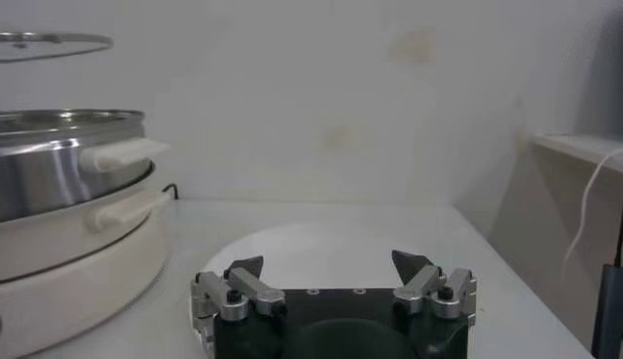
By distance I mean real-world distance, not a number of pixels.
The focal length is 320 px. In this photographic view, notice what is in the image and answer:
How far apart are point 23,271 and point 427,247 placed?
1.688 feet

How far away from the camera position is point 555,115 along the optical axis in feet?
2.063

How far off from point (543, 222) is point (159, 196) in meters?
0.765

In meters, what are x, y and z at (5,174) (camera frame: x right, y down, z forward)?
(-0.263, -0.010, 0.271)

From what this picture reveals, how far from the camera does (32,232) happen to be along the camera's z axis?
29.2cm

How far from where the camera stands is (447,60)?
1.986 ft

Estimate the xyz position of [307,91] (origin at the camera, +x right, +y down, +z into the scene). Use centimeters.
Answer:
(-1.4, -18.7, 63.7)

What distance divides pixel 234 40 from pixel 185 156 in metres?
0.263

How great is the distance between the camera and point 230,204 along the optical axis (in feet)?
2.303

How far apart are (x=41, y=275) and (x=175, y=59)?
1.529 feet

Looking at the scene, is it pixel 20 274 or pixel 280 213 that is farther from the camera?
pixel 280 213

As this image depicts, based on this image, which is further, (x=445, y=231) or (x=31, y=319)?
(x=445, y=231)

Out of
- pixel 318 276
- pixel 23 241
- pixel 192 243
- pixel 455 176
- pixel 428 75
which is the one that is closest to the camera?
pixel 23 241

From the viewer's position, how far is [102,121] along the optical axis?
0.484 metres

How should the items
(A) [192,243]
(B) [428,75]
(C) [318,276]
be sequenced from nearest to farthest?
(C) [318,276]
(A) [192,243]
(B) [428,75]

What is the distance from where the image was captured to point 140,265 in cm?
39.7

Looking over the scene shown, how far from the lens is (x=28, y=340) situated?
312 mm

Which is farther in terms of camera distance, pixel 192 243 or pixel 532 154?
pixel 532 154

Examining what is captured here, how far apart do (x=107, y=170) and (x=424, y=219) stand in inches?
20.85

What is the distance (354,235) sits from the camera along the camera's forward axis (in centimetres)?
54.0

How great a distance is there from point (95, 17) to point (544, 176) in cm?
95.9

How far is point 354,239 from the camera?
0.530 m

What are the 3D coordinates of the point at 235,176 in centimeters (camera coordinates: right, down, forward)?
(-17.3, -2.1, 70.6)
